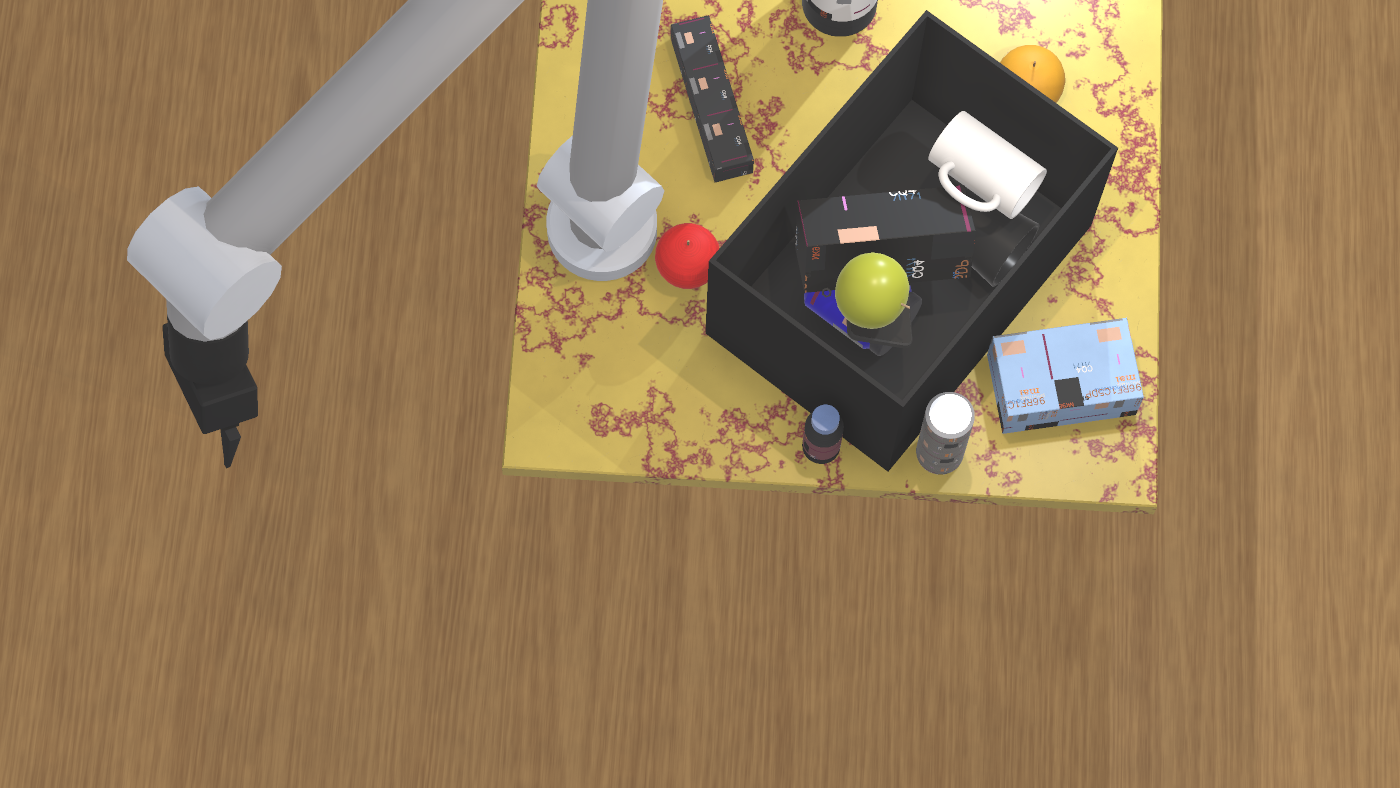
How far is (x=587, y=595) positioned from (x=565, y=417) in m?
0.869

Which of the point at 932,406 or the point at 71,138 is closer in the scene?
the point at 932,406

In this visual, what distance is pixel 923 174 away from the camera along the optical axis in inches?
140.39

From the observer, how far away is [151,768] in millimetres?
4209

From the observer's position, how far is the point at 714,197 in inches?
140.01

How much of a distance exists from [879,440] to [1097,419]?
0.264 metres

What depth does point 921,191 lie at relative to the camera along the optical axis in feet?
11.129

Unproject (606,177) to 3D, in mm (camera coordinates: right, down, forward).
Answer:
(-100, -231, 3322)

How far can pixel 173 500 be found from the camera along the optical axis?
170.66 inches

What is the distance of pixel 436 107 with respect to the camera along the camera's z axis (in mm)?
4538

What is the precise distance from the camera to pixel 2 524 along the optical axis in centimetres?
432.0

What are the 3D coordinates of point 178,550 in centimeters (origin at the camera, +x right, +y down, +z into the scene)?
(-72.3, 21.7, 431.1)

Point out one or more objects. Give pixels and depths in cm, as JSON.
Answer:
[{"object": "mug", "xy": [985, 167], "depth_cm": 338.5}]

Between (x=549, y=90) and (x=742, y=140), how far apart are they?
0.239 m

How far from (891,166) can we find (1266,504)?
1.058 meters

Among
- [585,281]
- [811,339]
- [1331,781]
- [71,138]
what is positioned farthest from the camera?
[71,138]

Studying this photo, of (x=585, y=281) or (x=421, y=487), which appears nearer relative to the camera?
(x=585, y=281)

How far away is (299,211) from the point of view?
280.3cm
